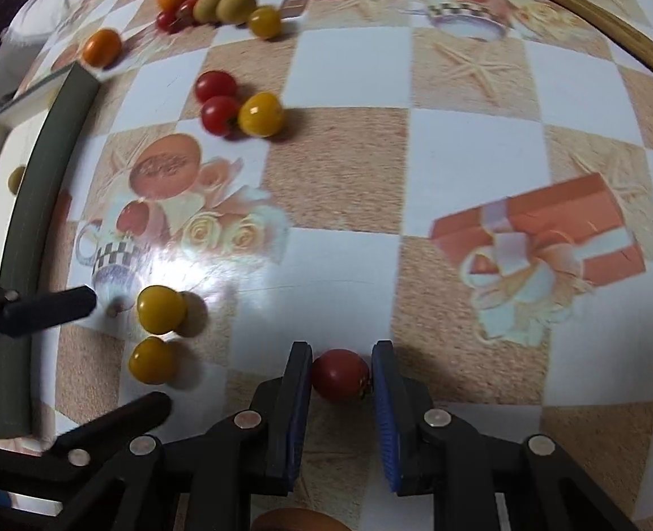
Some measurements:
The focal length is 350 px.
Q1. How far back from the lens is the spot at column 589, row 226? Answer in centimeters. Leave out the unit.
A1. 11.9

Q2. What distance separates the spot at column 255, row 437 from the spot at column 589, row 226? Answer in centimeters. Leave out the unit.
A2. 14.9

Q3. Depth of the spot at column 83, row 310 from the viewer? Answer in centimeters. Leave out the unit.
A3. 14.8

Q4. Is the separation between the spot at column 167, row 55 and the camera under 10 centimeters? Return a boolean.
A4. false

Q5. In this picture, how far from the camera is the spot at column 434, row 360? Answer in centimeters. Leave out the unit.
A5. 12.4

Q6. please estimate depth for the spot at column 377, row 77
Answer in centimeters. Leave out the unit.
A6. 15.7

